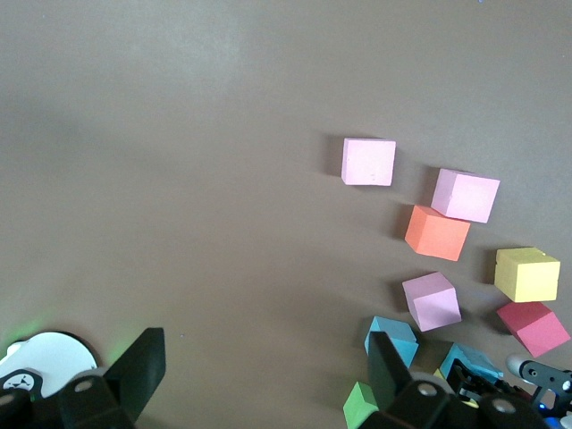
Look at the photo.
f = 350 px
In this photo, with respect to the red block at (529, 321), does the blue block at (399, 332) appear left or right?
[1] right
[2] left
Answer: 2
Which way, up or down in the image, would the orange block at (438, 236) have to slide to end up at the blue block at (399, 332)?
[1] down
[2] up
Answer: 1
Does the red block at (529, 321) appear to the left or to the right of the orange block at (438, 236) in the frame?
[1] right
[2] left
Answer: 1
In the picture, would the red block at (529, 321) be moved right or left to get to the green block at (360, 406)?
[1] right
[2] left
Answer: 2
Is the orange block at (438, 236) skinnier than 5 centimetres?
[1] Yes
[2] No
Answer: 2
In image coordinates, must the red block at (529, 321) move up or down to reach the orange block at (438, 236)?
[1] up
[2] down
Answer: 1
